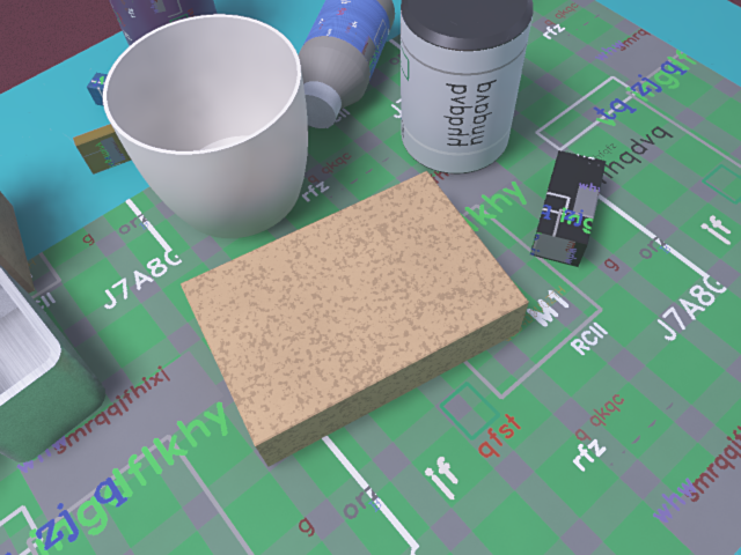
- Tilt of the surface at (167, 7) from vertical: 0 degrees
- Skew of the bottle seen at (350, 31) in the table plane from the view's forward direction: 20 degrees
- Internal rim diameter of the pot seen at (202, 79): 4.2 in
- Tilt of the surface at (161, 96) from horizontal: 85 degrees
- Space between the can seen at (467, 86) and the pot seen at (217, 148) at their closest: 2.4 in
